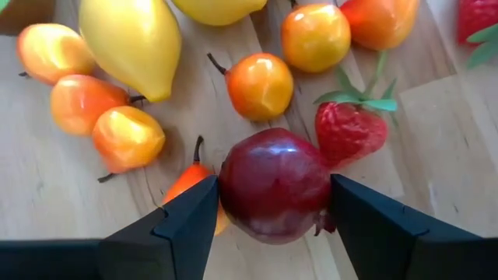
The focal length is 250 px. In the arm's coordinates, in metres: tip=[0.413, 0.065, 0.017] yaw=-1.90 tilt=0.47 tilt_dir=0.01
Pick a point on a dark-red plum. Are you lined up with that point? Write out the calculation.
Dark-red plum: at (274, 197)
Spot straight below the gripper: (279, 183)
Gap right in the image ≈ 0.000 m
Gap up in the image ≈ -0.003 m
Image right, in the arm's axes = (cos(yaw), sin(yaw)) = (cos(-1.90), sin(-1.90)) = (-0.323, -0.946)
Image up, in the arm's axes = (-sin(yaw), cos(yaw)) = (0.946, -0.323)
Move = gap right × image right + gap up × image up = 0.000 × (-0.323, -0.946) + (-0.003) × (0.946, -0.323) = (-0.003, 0.001) m
Target = tip + move = (0.413, 0.065) + (-0.003, 0.001) = (0.410, 0.066) m
Distance to move = √((-0.003)² + 0.001²) = 0.003 m
Lined up (within 0.02 m)? 0.003 < 0.02, so yes
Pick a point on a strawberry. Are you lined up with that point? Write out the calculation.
Strawberry: at (348, 130)
Spot straight below the gripper: (279, 183)
Gap right in the image ≈ 0.028 m
Gap up in the image ≈ 0.022 m
Image right, in the arm's axes = (cos(yaw), sin(yaw)) = (cos(-1.90), sin(-1.90)) = (-0.323, -0.946)
Image up, in the arm's axes = (-sin(yaw), cos(yaw)) = (0.946, -0.323)
Move = gap right × image right + gap up × image up = 0.028 × (-0.323, -0.946) + 0.022 × (0.946, -0.323) = (0.012, -0.034) m
Target = tip + move = (0.413, 0.065) + (0.012, -0.034) = (0.425, 0.031) m
Distance to move = √(0.012² + (-0.034)²) = 0.036 m
Lined up (within 0.02 m)? 0.036 ≥ 0.02, so no
